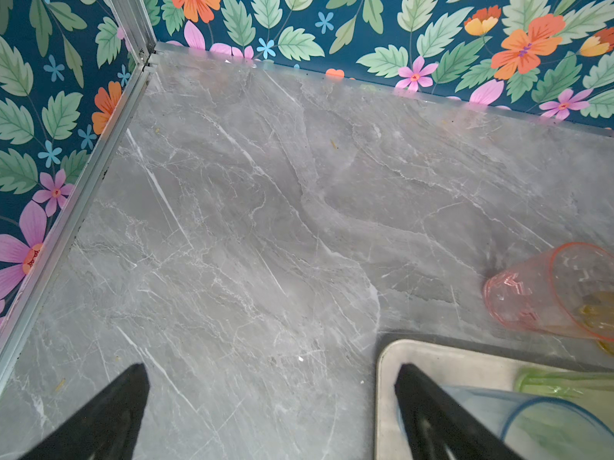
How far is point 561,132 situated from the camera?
47.2 cm

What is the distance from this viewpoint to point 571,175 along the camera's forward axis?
442mm

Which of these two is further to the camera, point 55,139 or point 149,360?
point 55,139

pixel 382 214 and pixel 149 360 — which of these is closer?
pixel 149 360

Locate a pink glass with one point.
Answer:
[559,294]

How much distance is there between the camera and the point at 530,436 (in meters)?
0.166

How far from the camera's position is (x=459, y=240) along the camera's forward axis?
1.224 ft

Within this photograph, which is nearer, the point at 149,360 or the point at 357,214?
the point at 149,360

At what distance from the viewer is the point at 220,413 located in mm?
256

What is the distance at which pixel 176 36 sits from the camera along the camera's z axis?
435mm

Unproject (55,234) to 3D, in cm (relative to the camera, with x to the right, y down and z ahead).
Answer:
(-36.0, 0.5, 32.5)

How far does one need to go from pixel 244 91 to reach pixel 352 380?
0.412 metres

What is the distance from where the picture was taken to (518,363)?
32.1cm

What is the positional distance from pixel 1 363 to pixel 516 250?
642 mm

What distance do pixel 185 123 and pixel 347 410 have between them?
41.0cm

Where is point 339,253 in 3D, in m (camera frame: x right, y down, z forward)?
(0.038, 0.029, 0.339)

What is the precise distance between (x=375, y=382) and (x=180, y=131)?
1.313 feet

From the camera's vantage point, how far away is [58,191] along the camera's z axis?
0.334m
